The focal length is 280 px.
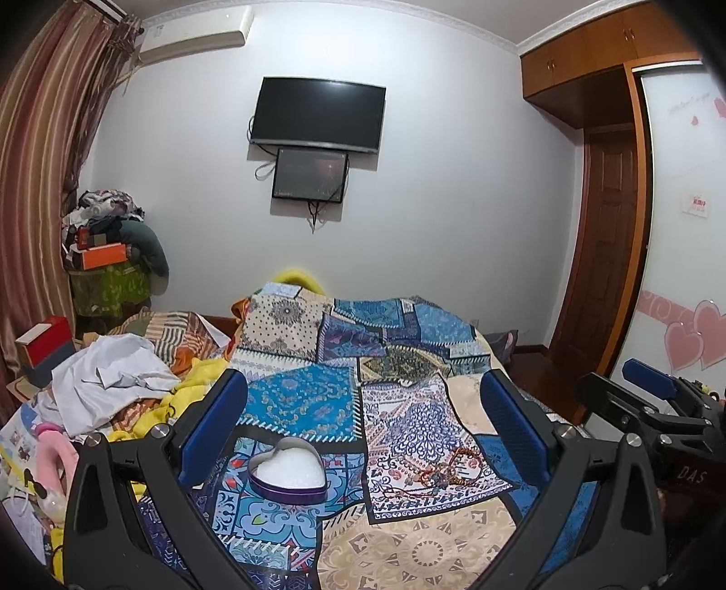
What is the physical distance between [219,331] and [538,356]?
2349 millimetres

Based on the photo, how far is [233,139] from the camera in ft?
4.417

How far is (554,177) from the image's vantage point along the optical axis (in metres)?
1.686

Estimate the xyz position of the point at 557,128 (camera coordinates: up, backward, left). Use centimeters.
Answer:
(135.4, -158.0, -159.9)

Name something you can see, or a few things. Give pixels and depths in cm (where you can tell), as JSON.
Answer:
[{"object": "purple heart-shaped box", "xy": [288, 472], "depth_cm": 28.8}, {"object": "bed", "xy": [409, 545]}, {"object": "wooden door", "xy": [608, 254]}]

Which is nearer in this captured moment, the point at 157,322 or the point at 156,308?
the point at 157,322

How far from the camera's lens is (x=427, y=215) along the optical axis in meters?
1.647

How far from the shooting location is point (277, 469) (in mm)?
290

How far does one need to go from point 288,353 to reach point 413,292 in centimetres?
120.6

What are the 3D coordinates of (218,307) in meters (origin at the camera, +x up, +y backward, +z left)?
(-0.091, -1.623, 0.938)

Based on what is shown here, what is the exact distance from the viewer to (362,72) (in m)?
1.328

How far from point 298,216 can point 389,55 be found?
4.065ft

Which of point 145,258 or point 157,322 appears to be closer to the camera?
point 157,322

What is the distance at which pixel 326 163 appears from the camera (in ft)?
4.617

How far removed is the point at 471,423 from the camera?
0.405m

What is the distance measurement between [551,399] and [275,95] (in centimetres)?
261.5

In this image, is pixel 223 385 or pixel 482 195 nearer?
pixel 223 385

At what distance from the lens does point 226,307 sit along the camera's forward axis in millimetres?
1631
